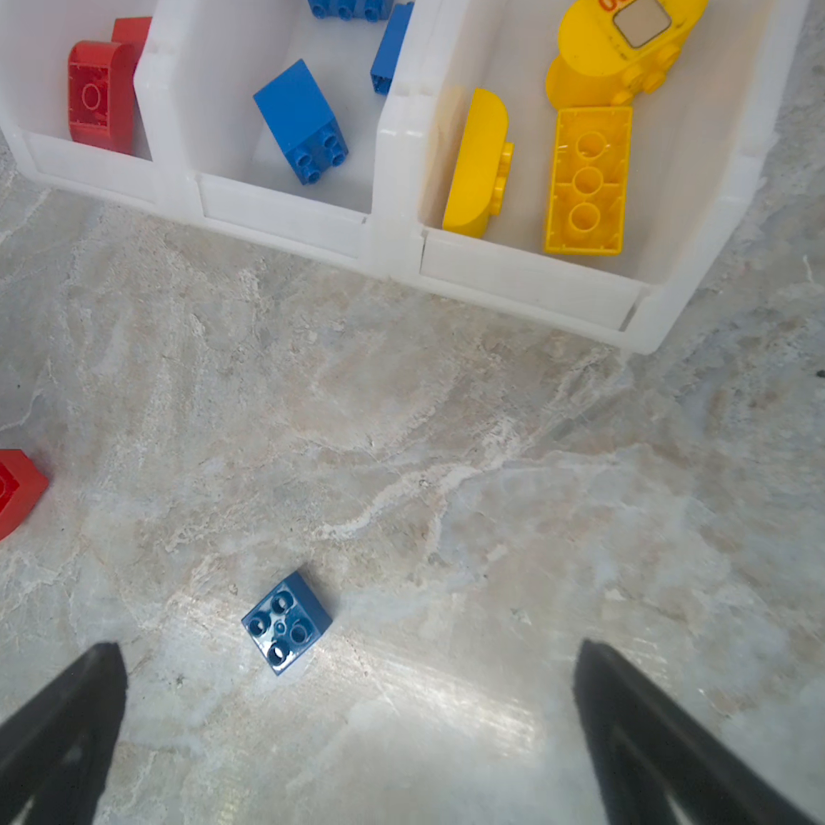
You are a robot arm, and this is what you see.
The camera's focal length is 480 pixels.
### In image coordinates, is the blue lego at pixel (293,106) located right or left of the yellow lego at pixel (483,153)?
left

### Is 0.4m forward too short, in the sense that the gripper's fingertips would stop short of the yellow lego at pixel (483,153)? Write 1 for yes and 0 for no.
0

